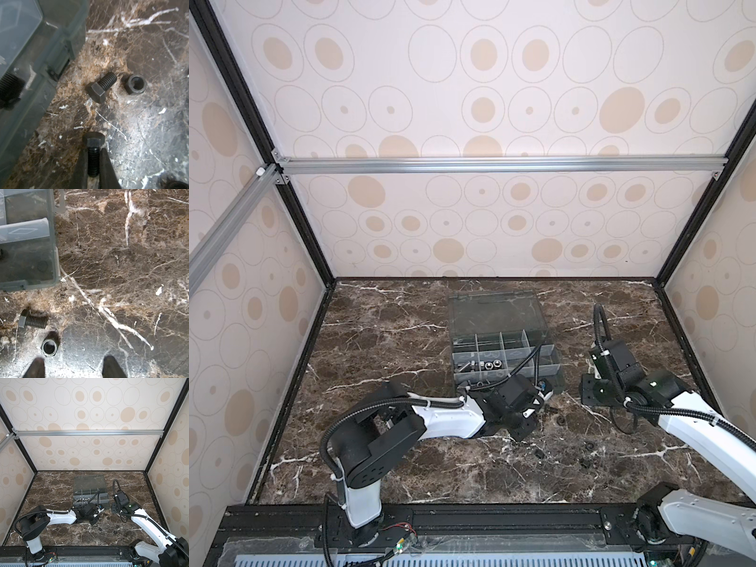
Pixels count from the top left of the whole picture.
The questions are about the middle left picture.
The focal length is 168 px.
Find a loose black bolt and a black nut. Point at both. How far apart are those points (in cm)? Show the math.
Loose black bolt: at (33, 322), depth ~ 21.6 cm
Black nut: at (49, 346), depth ~ 21.8 cm
Difference across the image ~ 3.7 cm
Depth difference = 21.8 - 21.6 = 0.2 cm
Distance = sqrt(difference across the image**2 + depth difference**2) = sqrt(3.7**2 + 0.2**2) = 3.7 cm
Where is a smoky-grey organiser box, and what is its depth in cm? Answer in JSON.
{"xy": [52, 245], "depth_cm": 18.5}
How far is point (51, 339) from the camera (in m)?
0.214
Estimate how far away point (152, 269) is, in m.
0.218
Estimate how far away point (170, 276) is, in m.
0.215
